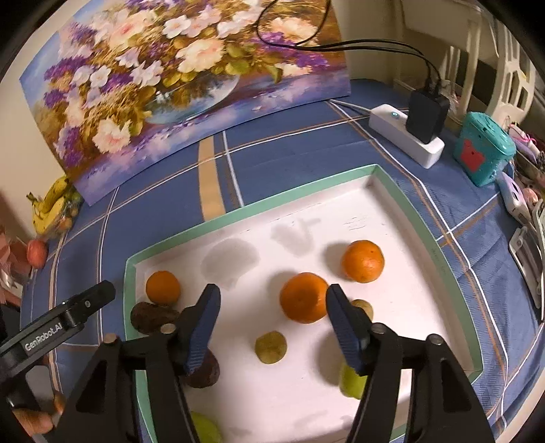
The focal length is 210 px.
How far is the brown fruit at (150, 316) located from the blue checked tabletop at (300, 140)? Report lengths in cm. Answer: 28.1
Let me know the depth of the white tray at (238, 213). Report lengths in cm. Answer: 19.7
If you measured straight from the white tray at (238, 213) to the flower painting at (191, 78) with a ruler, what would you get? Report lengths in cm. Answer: 24.9
